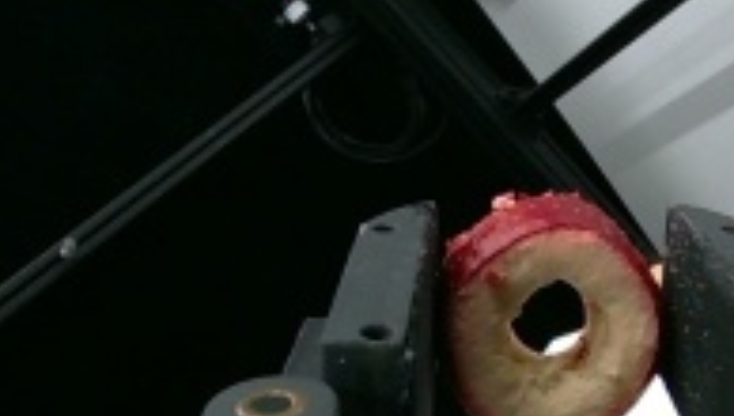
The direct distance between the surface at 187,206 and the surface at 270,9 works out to 0.4 meters.
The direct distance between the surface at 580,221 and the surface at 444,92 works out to 1.4 meters.
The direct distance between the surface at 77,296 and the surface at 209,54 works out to 0.5 meters.
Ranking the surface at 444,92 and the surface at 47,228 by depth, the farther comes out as the surface at 444,92.
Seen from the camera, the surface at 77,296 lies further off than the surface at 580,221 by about 1.1 meters.
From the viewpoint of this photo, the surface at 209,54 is 1.4 meters away.
